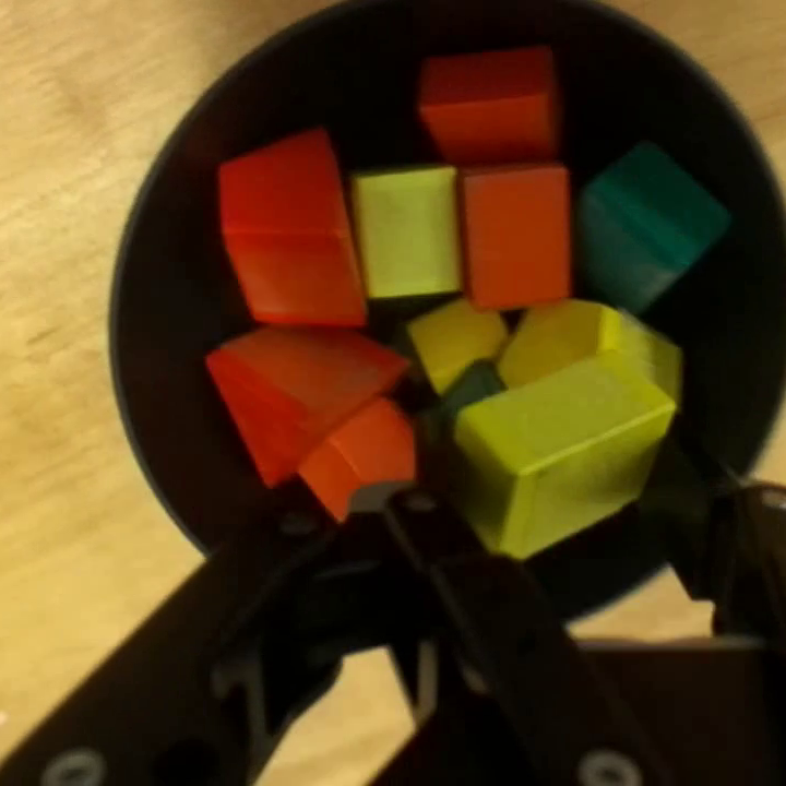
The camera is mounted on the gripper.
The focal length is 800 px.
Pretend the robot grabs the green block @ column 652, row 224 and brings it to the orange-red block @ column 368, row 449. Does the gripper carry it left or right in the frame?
Left.
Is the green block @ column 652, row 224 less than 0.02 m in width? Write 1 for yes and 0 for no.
0
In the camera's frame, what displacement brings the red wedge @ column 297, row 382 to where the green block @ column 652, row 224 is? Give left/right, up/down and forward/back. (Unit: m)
Right: 0.093 m / up: 0.041 m / back: 0.012 m.
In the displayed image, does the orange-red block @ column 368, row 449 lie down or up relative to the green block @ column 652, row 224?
Down.
